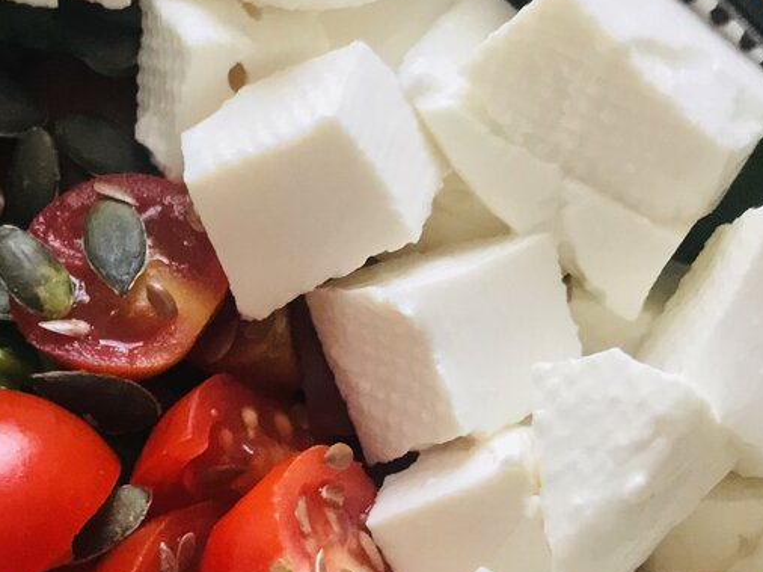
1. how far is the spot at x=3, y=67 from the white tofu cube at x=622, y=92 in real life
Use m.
about 0.070 m
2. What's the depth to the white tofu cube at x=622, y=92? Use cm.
about 25.6 cm
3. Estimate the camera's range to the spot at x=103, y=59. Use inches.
about 11.0 in
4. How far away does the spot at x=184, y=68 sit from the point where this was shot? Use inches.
about 10.5 in
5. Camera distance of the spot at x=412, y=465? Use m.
about 0.274 m
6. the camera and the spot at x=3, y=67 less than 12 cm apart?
no
